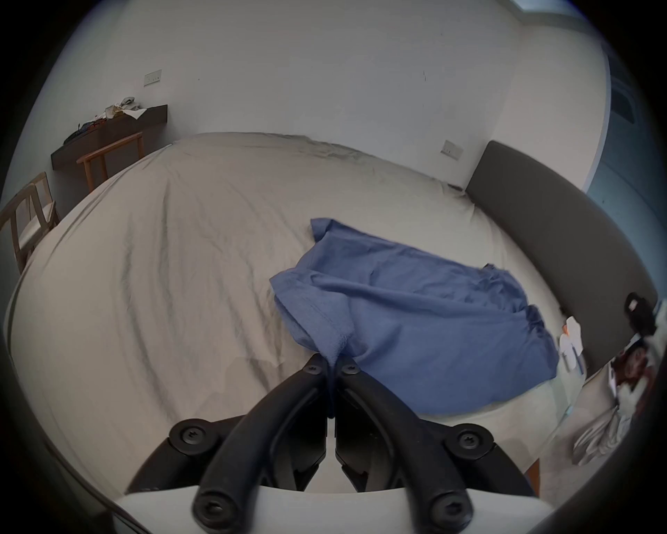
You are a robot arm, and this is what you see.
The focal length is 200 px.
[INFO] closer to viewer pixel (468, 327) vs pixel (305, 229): pixel (468, 327)
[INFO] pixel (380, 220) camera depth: 47 cm
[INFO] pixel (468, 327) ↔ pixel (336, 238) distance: 28 cm
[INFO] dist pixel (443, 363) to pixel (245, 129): 144 cm
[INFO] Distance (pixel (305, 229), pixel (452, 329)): 31 cm
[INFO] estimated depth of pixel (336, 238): 34 cm
